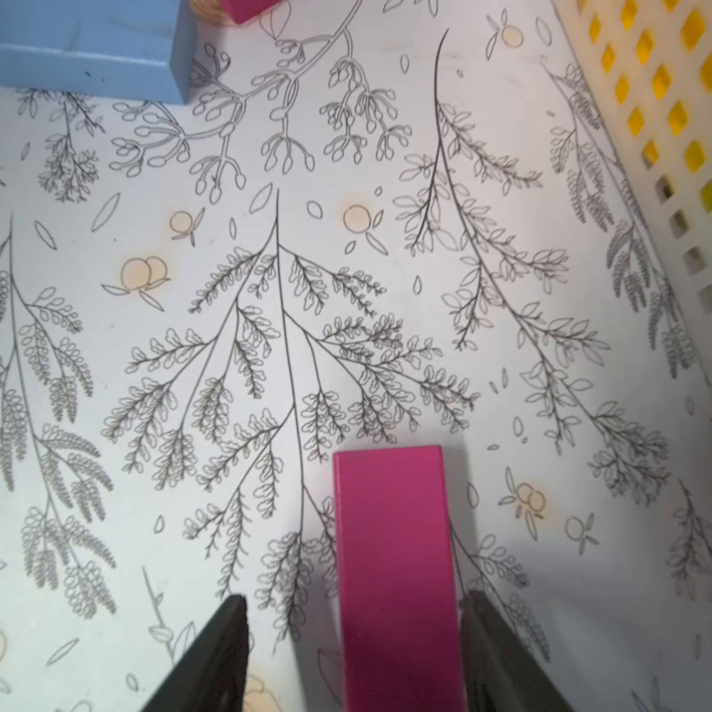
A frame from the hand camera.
Query: Relative to the fingertips, is the blue block at [104, 48] or the pink block at [404, 691] nearer?
Result: the pink block
